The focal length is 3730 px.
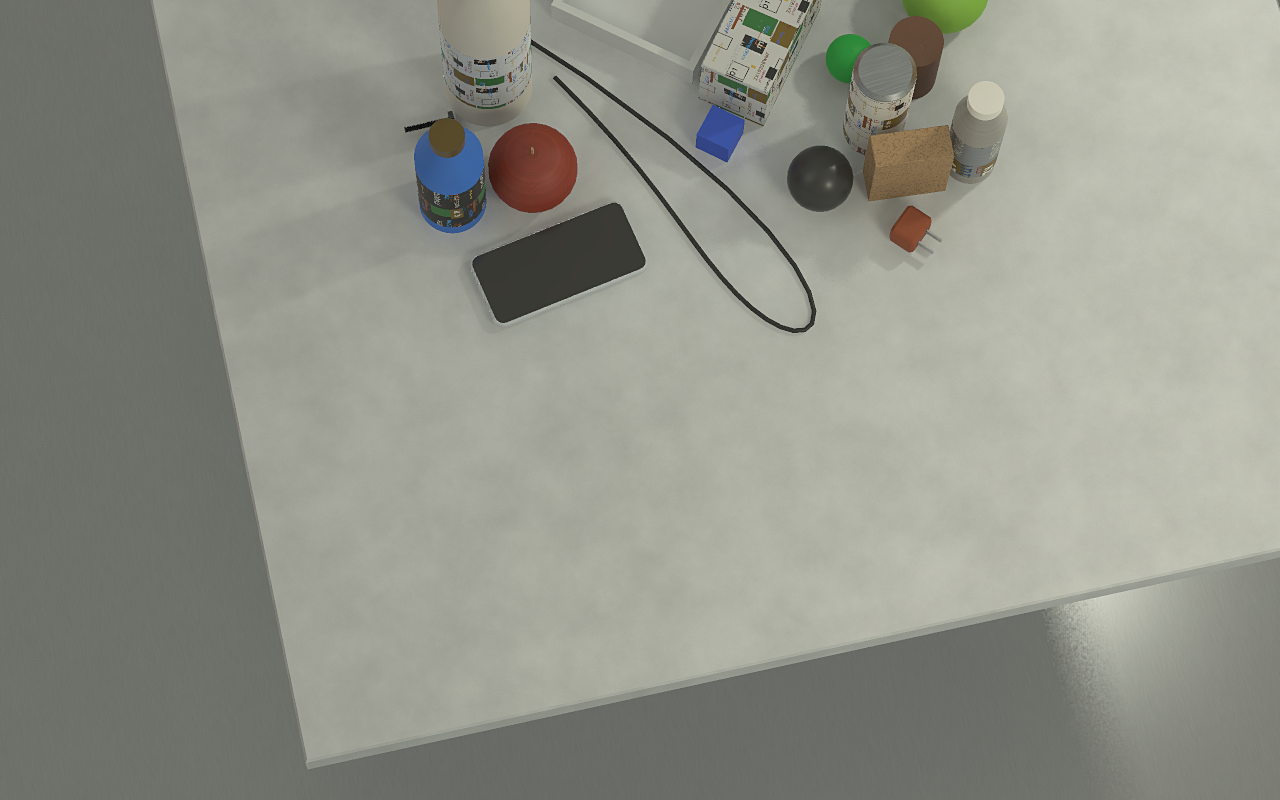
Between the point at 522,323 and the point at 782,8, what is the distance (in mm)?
348

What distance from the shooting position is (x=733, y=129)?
319.0 centimetres

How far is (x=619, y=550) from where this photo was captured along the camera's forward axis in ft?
10.196

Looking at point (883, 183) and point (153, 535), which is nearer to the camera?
point (883, 183)

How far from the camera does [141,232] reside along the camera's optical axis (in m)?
4.124

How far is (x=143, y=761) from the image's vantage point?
3.945 meters

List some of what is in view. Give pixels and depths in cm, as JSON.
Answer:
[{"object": "block", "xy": [720, 133], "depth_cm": 318.8}]

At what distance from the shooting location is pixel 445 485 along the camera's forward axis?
3122 millimetres

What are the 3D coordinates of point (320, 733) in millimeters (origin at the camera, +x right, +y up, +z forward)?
(-262, -274, 3057)

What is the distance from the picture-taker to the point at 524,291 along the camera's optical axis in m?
3.166

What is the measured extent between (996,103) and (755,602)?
0.459 m

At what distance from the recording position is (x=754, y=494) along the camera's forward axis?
3124 mm

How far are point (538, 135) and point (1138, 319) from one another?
0.534 m

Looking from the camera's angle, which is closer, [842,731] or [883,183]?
[883,183]

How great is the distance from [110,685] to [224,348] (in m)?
0.910

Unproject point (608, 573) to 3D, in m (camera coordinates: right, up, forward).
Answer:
(-0.026, -0.144, 3.102)

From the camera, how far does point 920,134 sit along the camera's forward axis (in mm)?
3135
